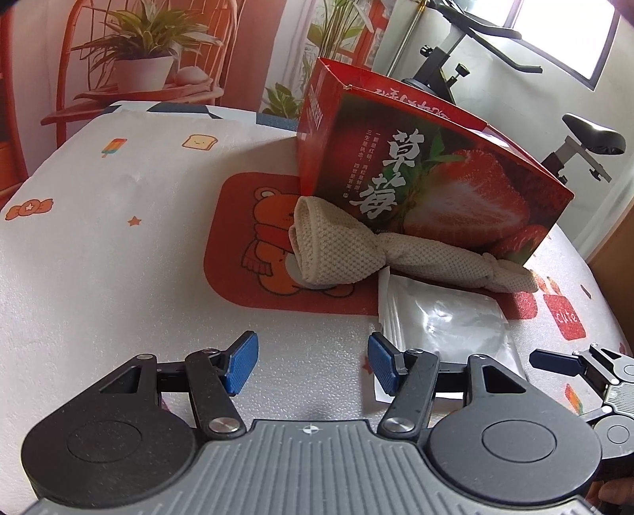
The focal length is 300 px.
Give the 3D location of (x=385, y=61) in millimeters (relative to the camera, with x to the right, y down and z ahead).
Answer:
(365, -1021, 1178)

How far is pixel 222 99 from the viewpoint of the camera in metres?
0.661

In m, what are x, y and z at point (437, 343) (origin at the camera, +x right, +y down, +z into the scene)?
(0.093, 0.056, 0.200)

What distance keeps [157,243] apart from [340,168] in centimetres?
15.7

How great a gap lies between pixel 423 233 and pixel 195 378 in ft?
0.827

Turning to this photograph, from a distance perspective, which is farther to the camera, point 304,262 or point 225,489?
point 304,262

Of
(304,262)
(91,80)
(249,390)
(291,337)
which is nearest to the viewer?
(249,390)

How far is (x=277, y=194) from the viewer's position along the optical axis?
296 millimetres

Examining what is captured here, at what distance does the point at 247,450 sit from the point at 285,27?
84.1 centimetres

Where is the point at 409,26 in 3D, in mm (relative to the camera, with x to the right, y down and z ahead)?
(491, -1206, 1052)

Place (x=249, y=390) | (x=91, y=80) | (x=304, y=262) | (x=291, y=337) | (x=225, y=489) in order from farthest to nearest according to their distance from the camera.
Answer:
(x=91, y=80), (x=304, y=262), (x=291, y=337), (x=249, y=390), (x=225, y=489)

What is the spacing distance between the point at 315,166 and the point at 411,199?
0.089 meters

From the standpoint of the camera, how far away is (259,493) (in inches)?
1.60

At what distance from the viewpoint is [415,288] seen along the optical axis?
0.767 feet

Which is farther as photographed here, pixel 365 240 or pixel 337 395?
pixel 365 240

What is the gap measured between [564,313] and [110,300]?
519 millimetres

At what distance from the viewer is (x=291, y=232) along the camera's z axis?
248mm

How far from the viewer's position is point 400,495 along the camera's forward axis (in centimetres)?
3.9

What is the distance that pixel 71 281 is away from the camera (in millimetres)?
165

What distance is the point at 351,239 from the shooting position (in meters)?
0.214

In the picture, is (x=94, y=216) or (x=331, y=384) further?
(x=94, y=216)

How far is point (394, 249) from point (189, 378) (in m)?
0.192

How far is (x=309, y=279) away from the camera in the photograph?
21.6cm
